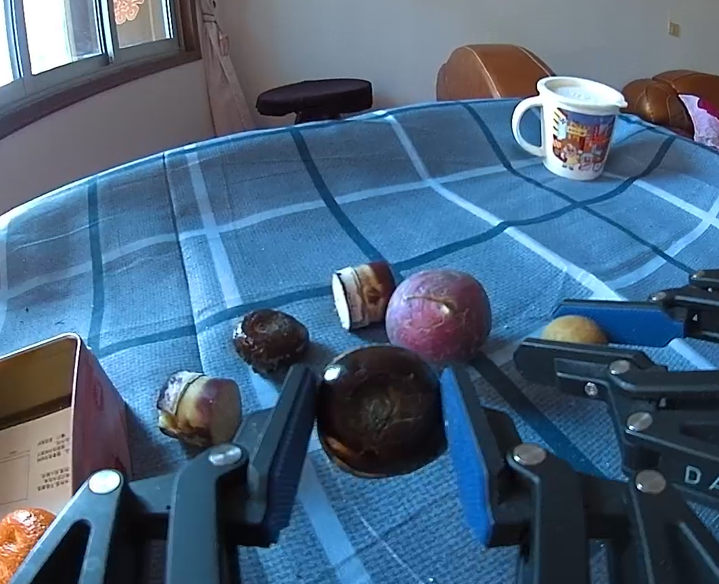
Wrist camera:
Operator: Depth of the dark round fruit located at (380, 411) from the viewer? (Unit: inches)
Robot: 4.4 inches.
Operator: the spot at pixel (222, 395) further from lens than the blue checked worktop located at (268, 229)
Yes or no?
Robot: No.
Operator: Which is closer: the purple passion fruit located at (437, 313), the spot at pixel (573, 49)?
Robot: The purple passion fruit located at (437, 313).
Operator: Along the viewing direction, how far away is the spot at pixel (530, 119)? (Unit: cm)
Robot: 41.0 centimetres.
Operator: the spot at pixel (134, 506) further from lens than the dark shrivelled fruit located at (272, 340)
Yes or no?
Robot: No.
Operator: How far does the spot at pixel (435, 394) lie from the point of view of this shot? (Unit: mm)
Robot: 117 millimetres.
